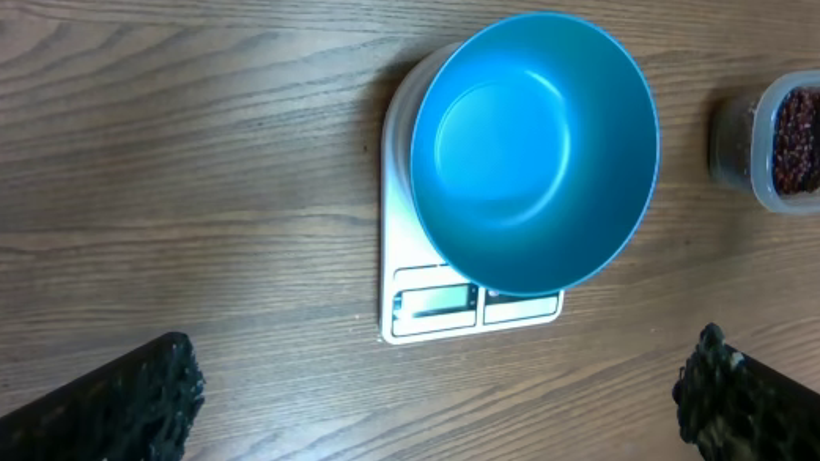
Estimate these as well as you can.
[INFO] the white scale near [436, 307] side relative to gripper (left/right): Left
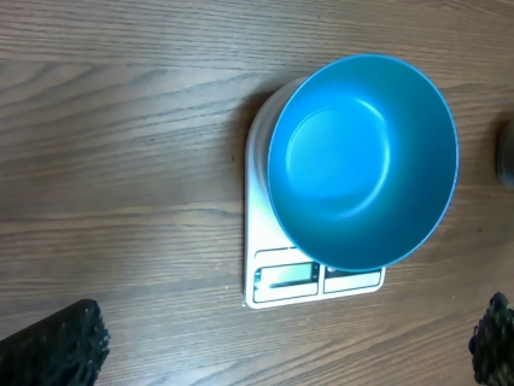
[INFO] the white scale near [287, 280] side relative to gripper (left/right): Left
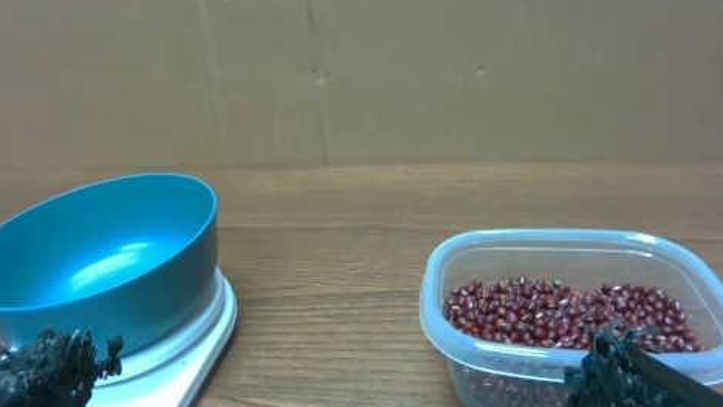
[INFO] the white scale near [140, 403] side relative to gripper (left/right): Left
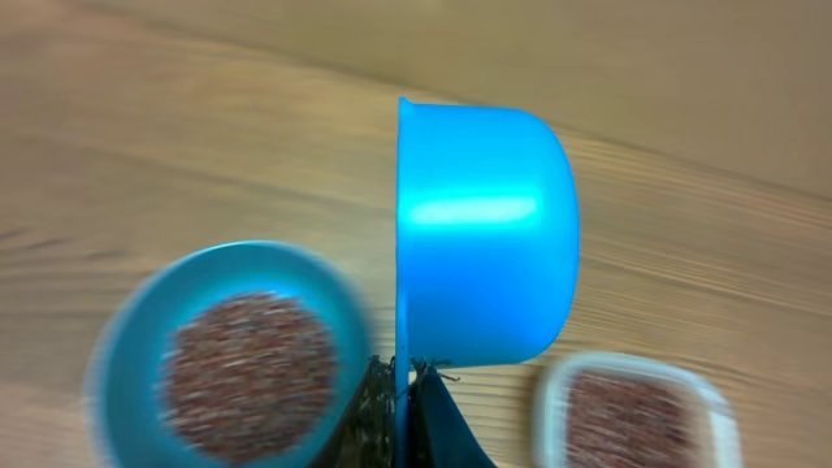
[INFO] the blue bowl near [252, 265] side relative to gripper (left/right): Left
